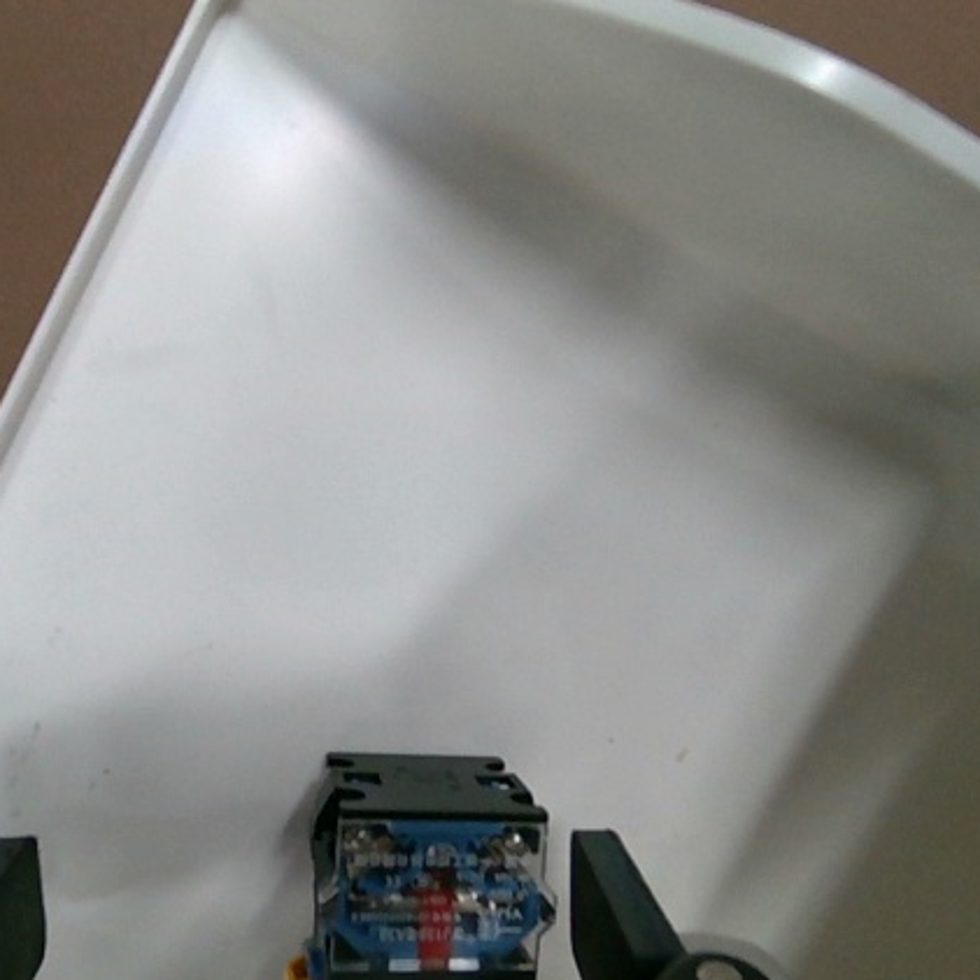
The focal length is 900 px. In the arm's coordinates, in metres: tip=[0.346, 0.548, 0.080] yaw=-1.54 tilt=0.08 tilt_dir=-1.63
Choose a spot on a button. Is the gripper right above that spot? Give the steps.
Button: pixel (436, 904)
Going straight down, the gripper lands at: (306, 852)
Offset right in the image: about 0.019 m
Offset up in the image: about 0.004 m
Image right, in the arm's axes = (cos(yaw), sin(yaw)) = (cos(-1.54), sin(-1.54)) = (0.031, -1.000)
Image up, in the arm's axes = (-sin(yaw), cos(yaw)) = (1.000, 0.031)
Move = offset right * image right + offset up * image up = 0.019 * (0.031, -1.000) + 0.004 * (1.000, 0.031) = (0.005, -0.019) m
New position = tip + move = (0.346, 0.548) + (0.005, -0.019) = (0.351, 0.529) m
Length of the move = sqrt(0.005^2 + (-0.019)^2) = 0.01965 m
Lined up (within 0.02 m)? 0.01965 < 0.02, so yes
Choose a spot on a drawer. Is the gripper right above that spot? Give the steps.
Drawer: pixel (385, 429)
Going straight down, the gripper lands at: (306, 852)
Offset right in the image: about 0.014 m
Offset up in the image: about 0.076 m
Image right, in the arm's axes = (cos(yaw), sin(yaw)) = (cos(-1.54), sin(-1.54)) = (0.031, -1.000)
Image up, in the arm's axes = (-sin(yaw), cos(yaw)) = (1.000, 0.031)
Move = offset right * image right + offset up * image up = 0.014 * (0.031, -1.000) + 0.076 * (1.000, 0.031) = (0.076, -0.012) m
New position = tip + move = (0.346, 0.548) + (0.076, -0.012) = (0.422, 0.536) m
Length of the move = sqrt(0.076^2 + (-0.012)^2) = 0.077 m
Lined up (within 0.02 m)? 0.077 >= 0.02, so no
